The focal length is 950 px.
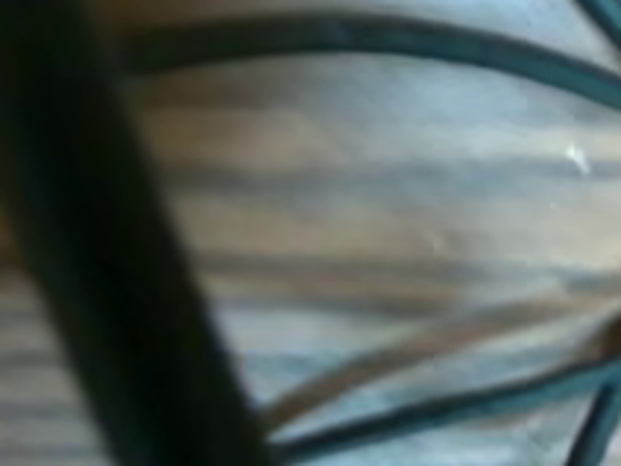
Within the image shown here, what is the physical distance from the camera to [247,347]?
0.115 meters

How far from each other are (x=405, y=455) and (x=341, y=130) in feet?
0.141

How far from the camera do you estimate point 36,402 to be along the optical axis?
0.379 feet

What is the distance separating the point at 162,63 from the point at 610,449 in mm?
75

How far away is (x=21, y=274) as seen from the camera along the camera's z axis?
0.111 metres

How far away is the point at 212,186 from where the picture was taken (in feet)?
0.355

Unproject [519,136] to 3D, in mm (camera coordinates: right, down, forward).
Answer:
(24, -11, 108)

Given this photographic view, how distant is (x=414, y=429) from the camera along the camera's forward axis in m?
0.120

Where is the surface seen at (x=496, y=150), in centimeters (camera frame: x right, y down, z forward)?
(2.1, -0.9, 10.8)

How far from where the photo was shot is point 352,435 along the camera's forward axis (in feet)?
0.393

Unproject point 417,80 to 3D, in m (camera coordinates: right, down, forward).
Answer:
(0.012, -0.017, 0.105)

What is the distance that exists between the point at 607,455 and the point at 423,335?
0.106 feet

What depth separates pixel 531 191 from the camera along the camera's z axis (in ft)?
0.363

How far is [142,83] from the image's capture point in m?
0.104

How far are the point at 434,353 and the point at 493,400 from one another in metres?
0.010

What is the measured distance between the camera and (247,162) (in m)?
0.108
